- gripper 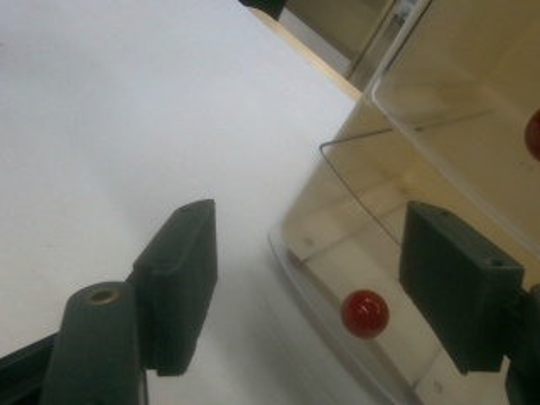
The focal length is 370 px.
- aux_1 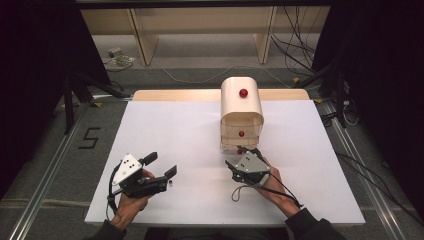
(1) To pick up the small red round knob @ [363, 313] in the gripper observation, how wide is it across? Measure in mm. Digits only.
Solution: 17
